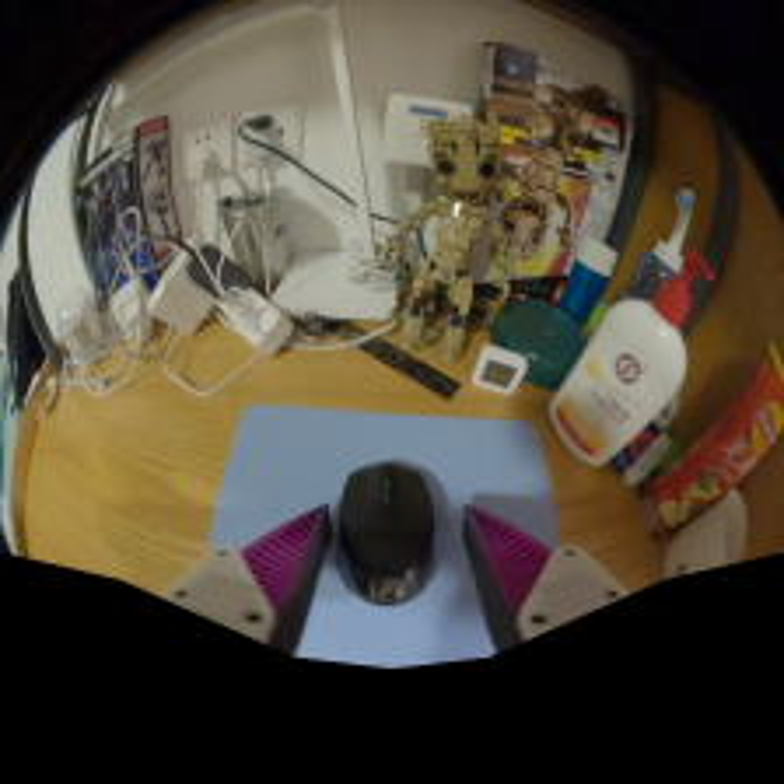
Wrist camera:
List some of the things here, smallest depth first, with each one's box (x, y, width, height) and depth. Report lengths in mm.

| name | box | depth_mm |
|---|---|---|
| white pump bottle | [550, 248, 164, 218] | 159 |
| black computer mouse | [340, 462, 94, 144] | 173 |
| blue mouse pad | [210, 406, 350, 262] | 223 |
| small white digital thermometer | [472, 343, 56, 53] | 267 |
| blue bottle | [556, 234, 60, 92] | 269 |
| white power strip | [217, 290, 77, 64] | 278 |
| black ruler | [336, 322, 122, 77] | 303 |

